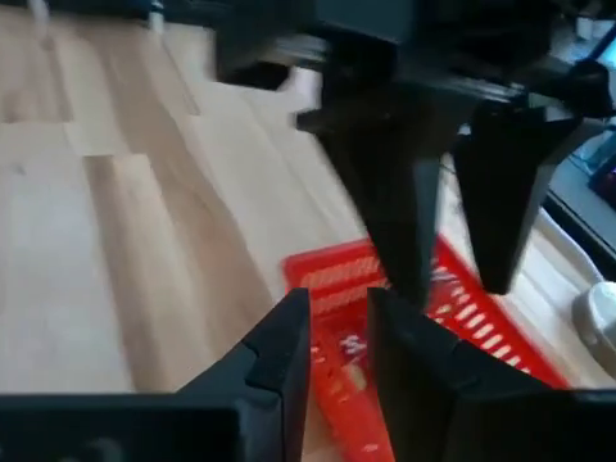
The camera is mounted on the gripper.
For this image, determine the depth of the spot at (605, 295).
33.8 centimetres
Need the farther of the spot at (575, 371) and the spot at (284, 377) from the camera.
the spot at (575, 371)
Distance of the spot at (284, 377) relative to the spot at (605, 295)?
37.1 centimetres
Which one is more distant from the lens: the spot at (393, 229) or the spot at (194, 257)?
the spot at (194, 257)
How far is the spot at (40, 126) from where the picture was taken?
29.3 centimetres
